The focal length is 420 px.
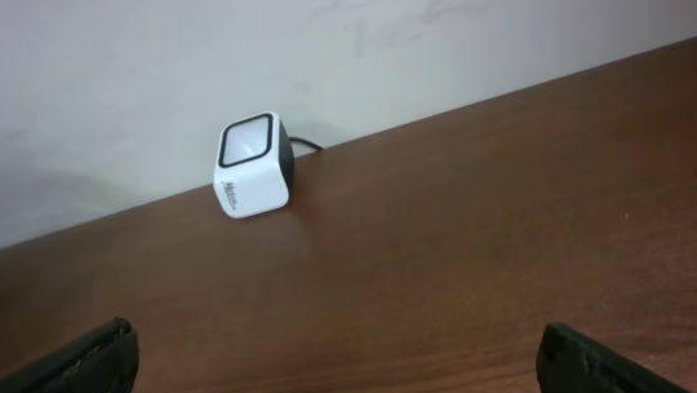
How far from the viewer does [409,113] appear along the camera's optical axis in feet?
2.002

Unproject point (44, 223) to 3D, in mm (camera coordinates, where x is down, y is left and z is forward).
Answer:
(46, 529, 708)

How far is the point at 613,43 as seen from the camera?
1.842 ft

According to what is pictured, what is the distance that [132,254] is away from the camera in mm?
548

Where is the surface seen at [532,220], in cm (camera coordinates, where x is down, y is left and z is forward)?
(2.0, -15.6, 36.2)

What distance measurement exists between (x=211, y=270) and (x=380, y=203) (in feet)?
0.653

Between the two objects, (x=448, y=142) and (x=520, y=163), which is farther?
(x=448, y=142)

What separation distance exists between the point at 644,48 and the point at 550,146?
0.260 m

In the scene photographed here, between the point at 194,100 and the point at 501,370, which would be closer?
the point at 501,370

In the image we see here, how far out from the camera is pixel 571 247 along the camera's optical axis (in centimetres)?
32.4

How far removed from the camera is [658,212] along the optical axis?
326mm

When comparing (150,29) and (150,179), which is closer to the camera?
(150,29)

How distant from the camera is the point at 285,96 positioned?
597mm

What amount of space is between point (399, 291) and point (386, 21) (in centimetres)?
36.8

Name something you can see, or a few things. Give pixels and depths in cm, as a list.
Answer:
- wall [120,62]: 57.1 cm

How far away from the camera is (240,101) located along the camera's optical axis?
1.969 feet

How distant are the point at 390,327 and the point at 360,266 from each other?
0.260ft

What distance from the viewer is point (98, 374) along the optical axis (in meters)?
0.079
